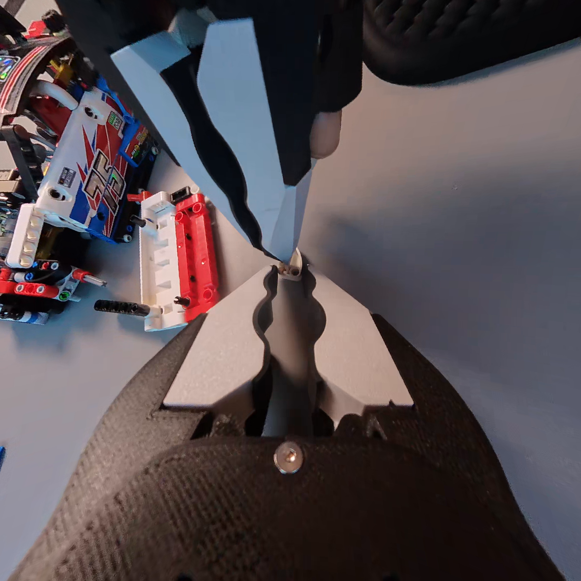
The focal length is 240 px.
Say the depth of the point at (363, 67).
0.198 m
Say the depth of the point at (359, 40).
0.073 m
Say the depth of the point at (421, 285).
0.144 m
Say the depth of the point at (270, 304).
0.107 m
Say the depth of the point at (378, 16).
0.184 m
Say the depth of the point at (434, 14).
0.174 m
